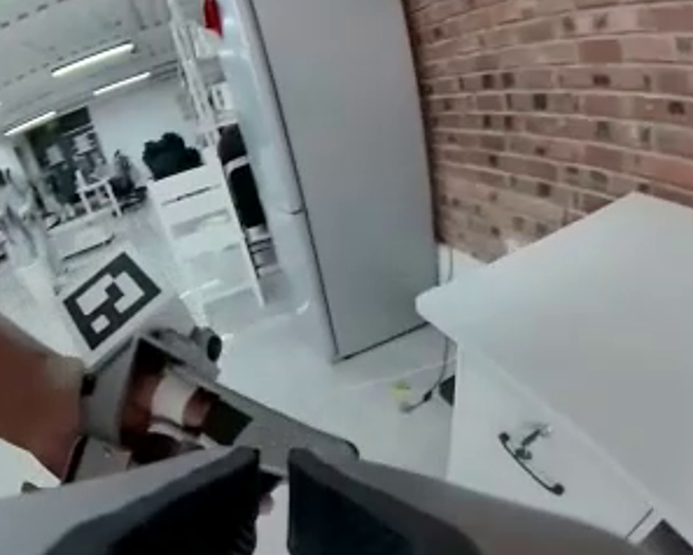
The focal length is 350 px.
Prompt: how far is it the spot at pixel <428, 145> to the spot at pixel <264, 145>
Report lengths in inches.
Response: It comes to 25.7 in.

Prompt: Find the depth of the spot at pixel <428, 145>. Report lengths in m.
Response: Looks like 1.385 m.

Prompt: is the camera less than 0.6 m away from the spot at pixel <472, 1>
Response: No

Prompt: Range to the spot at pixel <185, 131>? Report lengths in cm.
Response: Roughly 460.1 cm.

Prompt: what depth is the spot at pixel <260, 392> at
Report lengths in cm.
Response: Approximately 142.3 cm.

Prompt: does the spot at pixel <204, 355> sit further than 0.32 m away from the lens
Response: No

